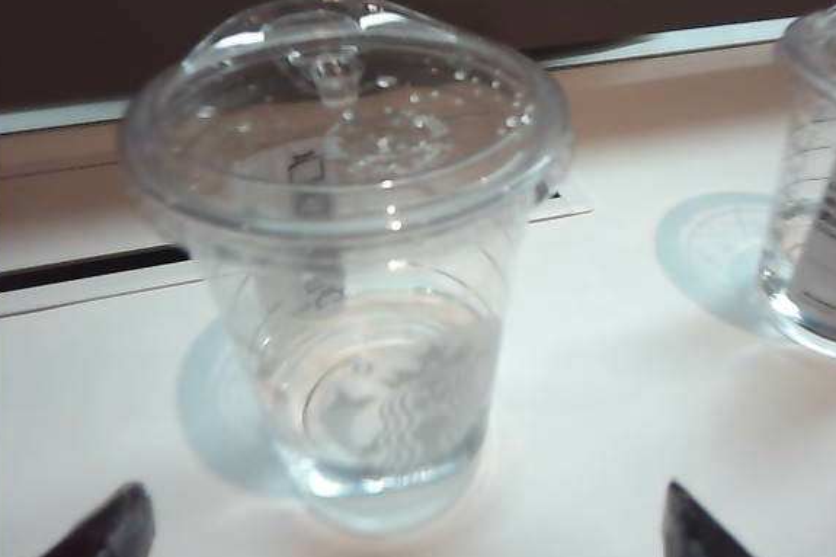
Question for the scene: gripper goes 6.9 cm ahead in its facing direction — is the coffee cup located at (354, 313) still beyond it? Yes.
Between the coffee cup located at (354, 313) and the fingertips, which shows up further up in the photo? The coffee cup located at (354, 313).
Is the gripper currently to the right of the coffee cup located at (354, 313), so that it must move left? Yes.
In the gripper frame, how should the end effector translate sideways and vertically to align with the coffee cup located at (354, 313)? Left: 4.0 cm and down: 8.1 cm.
